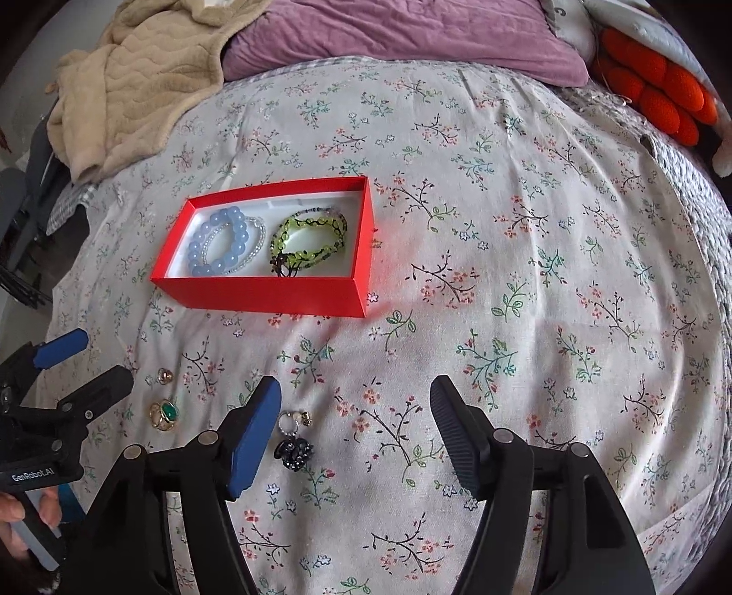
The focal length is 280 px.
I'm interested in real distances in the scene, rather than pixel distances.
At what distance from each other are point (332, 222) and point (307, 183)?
4.4 centimetres

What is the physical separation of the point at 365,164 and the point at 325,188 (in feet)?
0.291

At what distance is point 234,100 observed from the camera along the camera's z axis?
1.119ft

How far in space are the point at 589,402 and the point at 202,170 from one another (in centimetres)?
52.0

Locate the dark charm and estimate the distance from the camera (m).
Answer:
(293, 446), 0.168 m

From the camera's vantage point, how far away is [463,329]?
0.620ft

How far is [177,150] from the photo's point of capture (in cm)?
34.4

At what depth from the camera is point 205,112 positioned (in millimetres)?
355

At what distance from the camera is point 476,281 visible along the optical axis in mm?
203

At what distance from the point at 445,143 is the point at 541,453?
1.033 ft

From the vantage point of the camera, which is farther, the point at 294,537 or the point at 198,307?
the point at 198,307

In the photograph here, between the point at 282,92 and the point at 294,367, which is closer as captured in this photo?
the point at 294,367

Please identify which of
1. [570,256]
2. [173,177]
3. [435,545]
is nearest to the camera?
[435,545]

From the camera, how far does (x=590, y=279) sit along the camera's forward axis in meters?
0.185

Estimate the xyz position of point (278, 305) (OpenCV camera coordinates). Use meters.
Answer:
(-0.060, -0.003, 0.208)

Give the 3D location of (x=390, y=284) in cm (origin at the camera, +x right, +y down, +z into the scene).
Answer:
(2.5, -1.9, 21.7)

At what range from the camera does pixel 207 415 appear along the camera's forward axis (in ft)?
0.638

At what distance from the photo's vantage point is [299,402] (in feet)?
0.622
